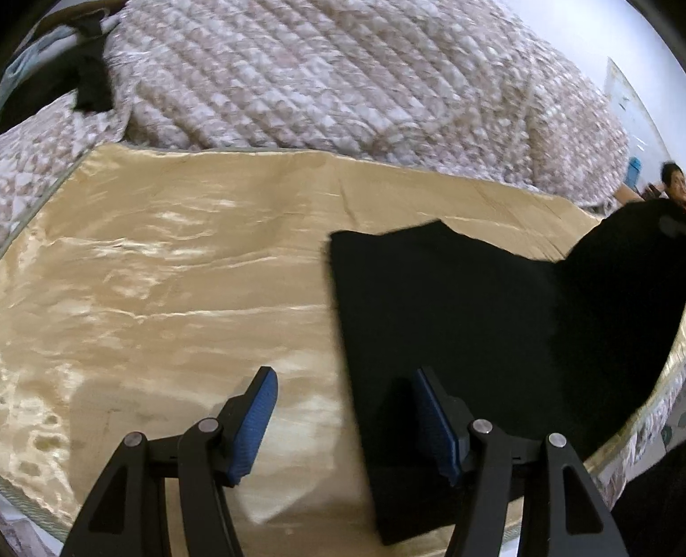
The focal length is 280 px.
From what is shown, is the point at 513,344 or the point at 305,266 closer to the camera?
the point at 513,344

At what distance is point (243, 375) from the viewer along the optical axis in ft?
0.419

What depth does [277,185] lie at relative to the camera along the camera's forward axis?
309 mm

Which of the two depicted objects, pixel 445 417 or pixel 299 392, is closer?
pixel 445 417

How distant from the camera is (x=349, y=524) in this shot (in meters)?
0.078

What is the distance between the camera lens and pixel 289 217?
0.818ft

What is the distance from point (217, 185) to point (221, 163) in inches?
2.83

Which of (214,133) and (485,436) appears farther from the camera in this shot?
(214,133)

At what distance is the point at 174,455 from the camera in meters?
0.057

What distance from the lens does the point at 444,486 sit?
0.081m

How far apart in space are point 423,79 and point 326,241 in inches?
15.30

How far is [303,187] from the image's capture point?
308mm

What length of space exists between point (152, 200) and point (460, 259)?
31.3cm

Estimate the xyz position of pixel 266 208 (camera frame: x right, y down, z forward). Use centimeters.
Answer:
(-7.8, -7.3, 26.9)

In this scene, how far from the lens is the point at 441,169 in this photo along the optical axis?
0.492m

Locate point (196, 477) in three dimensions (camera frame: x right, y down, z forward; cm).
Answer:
(-3.7, 4.9, 4.8)

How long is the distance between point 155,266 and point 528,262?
12.30 inches

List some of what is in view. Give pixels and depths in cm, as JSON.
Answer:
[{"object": "gold satin sheet", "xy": [169, 282], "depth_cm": 17.7}, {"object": "quilted beige blanket", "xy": [348, 81], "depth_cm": 38.3}]
